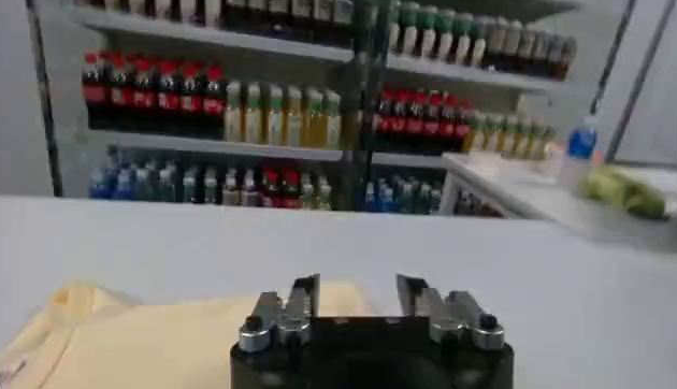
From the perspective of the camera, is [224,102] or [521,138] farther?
[521,138]

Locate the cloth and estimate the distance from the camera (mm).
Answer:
[133, 341], 265 mm

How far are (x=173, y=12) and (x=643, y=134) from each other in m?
2.617

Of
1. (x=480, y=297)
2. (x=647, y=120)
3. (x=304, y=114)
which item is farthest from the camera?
(x=647, y=120)

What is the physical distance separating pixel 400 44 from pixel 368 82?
0.873 ft

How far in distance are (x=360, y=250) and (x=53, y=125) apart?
3.495 feet

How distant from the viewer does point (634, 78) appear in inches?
80.57

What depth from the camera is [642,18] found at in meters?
1.895

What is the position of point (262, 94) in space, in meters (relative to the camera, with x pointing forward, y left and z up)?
(1.267, 0.270, 0.358)

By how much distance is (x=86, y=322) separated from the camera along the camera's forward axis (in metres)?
0.277

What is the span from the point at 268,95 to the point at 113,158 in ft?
2.107

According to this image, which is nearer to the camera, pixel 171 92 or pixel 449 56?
pixel 171 92

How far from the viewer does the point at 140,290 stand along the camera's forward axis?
0.340 meters

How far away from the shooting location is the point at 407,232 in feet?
1.837

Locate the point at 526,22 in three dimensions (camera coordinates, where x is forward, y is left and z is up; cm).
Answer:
(170.4, -90.4, 83.1)

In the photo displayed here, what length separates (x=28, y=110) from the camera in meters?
1.575

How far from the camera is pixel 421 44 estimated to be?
4.360 feet

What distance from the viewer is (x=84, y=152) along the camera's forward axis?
1.261m
